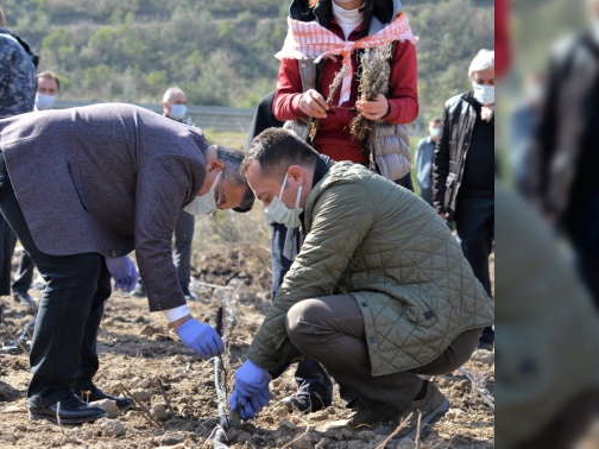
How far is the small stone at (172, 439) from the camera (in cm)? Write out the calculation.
Opposite edges: (159, 439), (185, 438)
True size ≈ 9.9 cm
Size in pixels = √((185 − 159)² + (439 − 438)²) = 26 px
Focal length ≈ 1000 px
Depth = focal length × true size / size in pixels = 1000 × 9.9 / 26 = 380.8 cm
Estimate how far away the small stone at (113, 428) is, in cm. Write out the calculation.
Opposite edges: (101, 428), (125, 428)
True size ≈ 9.6 cm
Size in pixels = 125 − 101 = 24 px
Depth = focal length × true size / size in pixels = 1000 × 9.6 / 24 = 400.0 cm
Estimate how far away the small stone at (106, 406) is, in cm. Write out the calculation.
Opposite edges: (93, 401), (116, 417)
True size ≈ 12.0 cm
Size in pixels = √((116 − 93)² + (417 − 401)²) = 28 px
Depth = focal length × true size / size in pixels = 1000 × 12.0 / 28 = 428.6 cm
